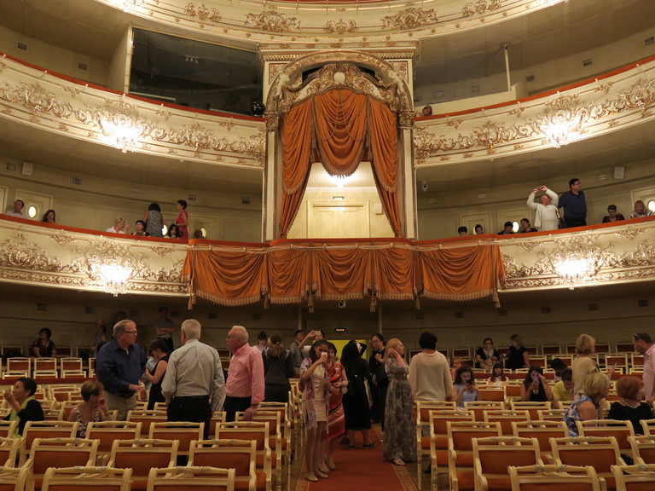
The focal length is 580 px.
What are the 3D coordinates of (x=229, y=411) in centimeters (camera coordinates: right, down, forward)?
(-99, 167, 581)

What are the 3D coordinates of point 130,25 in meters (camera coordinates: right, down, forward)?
(-5.69, -6.35, 16.57)

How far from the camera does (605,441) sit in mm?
4165

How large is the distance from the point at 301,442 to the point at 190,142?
32.5 ft

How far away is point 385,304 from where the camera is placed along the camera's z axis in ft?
51.6

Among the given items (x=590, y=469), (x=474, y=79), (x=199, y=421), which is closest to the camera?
(x=590, y=469)

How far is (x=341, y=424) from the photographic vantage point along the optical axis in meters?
6.53

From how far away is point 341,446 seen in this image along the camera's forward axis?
8.40 meters

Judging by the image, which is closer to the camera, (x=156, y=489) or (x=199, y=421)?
(x=156, y=489)

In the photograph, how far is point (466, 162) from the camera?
16057 mm

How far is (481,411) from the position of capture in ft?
19.6

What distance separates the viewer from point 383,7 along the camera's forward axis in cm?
1785

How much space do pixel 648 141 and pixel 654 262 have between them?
154 inches

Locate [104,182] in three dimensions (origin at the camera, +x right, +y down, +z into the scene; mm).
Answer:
(-6662, -1871, 17166)

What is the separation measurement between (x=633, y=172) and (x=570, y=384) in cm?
1181

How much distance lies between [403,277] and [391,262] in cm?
46

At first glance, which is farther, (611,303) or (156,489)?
(611,303)

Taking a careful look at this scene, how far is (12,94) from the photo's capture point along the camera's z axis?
13.1m

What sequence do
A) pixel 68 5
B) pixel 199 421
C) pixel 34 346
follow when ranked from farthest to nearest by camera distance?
pixel 68 5, pixel 34 346, pixel 199 421

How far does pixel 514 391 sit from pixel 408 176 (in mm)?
8318

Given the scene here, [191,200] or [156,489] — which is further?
[191,200]

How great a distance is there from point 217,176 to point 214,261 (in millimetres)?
3905

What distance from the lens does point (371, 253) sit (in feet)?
45.4
